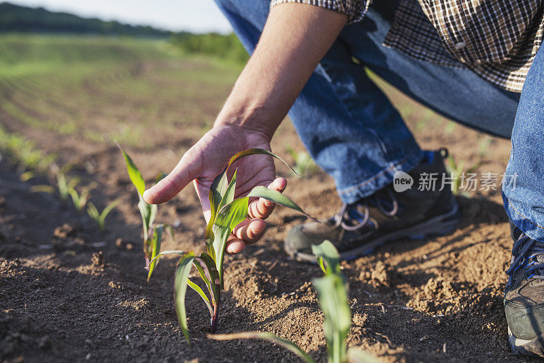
By my estimate, the hiking boot at (384, 216) is 84.8 cm from the camera.
Depth comparison of the boot sole at (410, 232) and the corn seedling at (217, 240): the farther is the boot sole.
Measured point to point, the corn seedling at (217, 240) and the hiking boot at (384, 216) are 35.8 cm apart.
Of the green leaf at (182, 289) and the spot at pixel (336, 142), the one farther from the camera is the spot at pixel (336, 142).
The spot at pixel (535, 106) has a depth from the camera of 61.2 cm.
